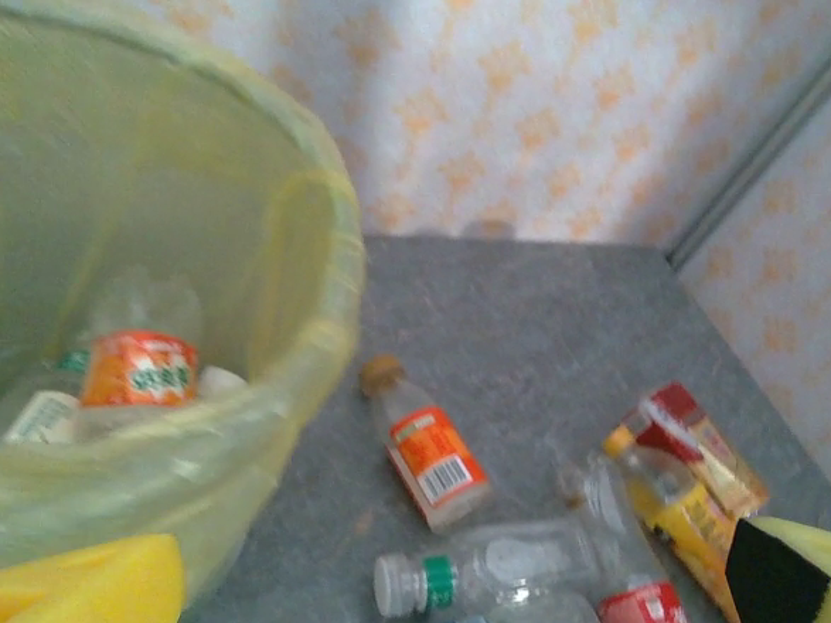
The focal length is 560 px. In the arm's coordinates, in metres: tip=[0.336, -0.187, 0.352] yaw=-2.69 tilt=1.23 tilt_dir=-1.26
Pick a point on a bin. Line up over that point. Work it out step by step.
Bin: at (305, 255)
Going straight down, the gripper lands: below the picture
Offset right in the picture ≈ -0.040 m
Offset up in the picture ≈ 0.164 m
Picture right, in the arm's axes = (cos(yaw), sin(yaw)) = (cos(-2.69), sin(-2.69)) = (-0.900, -0.436)
Picture up, in the arm's axes = (-sin(yaw), cos(yaw)) = (0.436, -0.900)
Move = offset right × picture right + offset up × picture up = -0.040 × (-0.900, -0.436) + 0.164 × (0.436, -0.900) = (0.108, -0.130) m
New position = tip + move = (0.336, -0.187) + (0.108, -0.130) = (0.444, -0.317) m
Distance to move = √(0.108² + (-0.130)²) = 0.169 m
Lined up before the move (within 0.02 m)? 0.169 ≥ 0.02, so no
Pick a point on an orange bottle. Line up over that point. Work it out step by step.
Orange bottle: at (436, 460)
Going straight down, the gripper lands: below the picture
Offset right in the picture ≈ 0.088 m
Offset up in the picture ≈ 0.188 m
Picture right, in the arm's axes = (cos(yaw), sin(yaw)) = (cos(-2.69), sin(-2.69)) = (-0.900, -0.436)
Picture up, in the arm's axes = (-sin(yaw), cos(yaw)) = (0.436, -0.900)
Move = offset right × picture right + offset up × picture up = 0.088 × (-0.900, -0.436) + 0.188 × (0.436, -0.900) = (0.003, -0.208) m
New position = tip + move = (0.336, -0.187) + (0.003, -0.208) = (0.339, -0.395) m
Distance to move = √(0.003² + (-0.208)²) = 0.208 m
Lined up before the move (within 0.02 m)? 0.208 ≥ 0.02, so no
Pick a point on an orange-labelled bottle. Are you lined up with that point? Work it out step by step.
Orange-labelled bottle: at (138, 368)
Going straight down, the gripper lands: below the picture
Offset right in the picture ≈ -0.111 m
Offset up in the picture ≈ 0.153 m
Picture right, in the arm's axes = (cos(yaw), sin(yaw)) = (cos(-2.69), sin(-2.69)) = (-0.900, -0.436)
Picture up, in the arm's axes = (-sin(yaw), cos(yaw)) = (0.436, -0.900)
Move = offset right × picture right + offset up × picture up = -0.111 × (-0.900, -0.436) + 0.153 × (0.436, -0.900) = (0.167, -0.089) m
New position = tip + move = (0.336, -0.187) + (0.167, -0.089) = (0.503, -0.276) m
Distance to move = √(0.167² + (-0.089)²) = 0.189 m
Lined up (within 0.02 m)? 0.189 ≥ 0.02, so no
